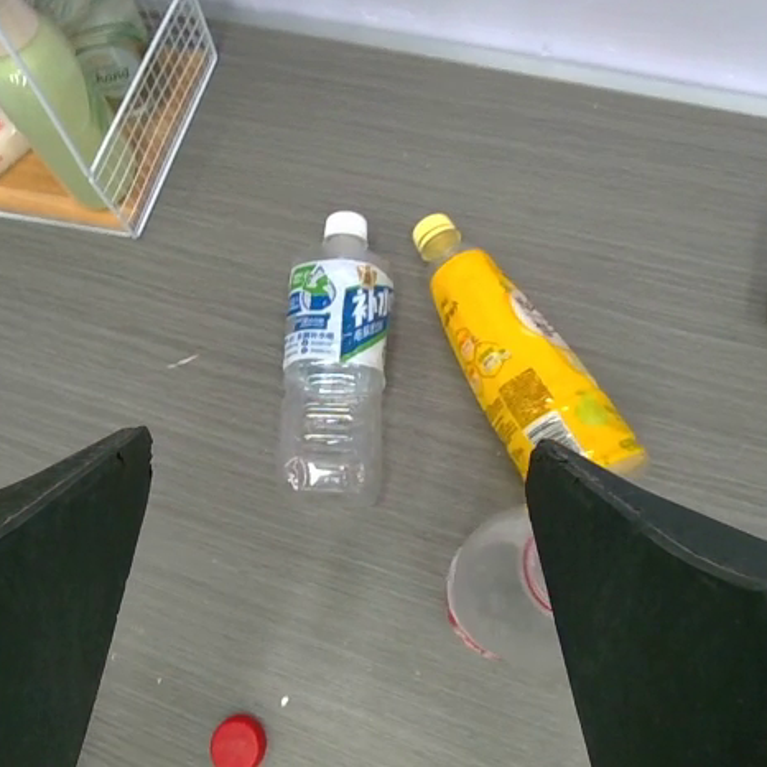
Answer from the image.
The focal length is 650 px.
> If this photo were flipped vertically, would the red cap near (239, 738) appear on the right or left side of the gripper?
Left.
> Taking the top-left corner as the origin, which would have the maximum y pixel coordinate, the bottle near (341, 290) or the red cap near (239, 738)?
The red cap.
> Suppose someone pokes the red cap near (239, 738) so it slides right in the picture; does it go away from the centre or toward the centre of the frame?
Toward the centre.
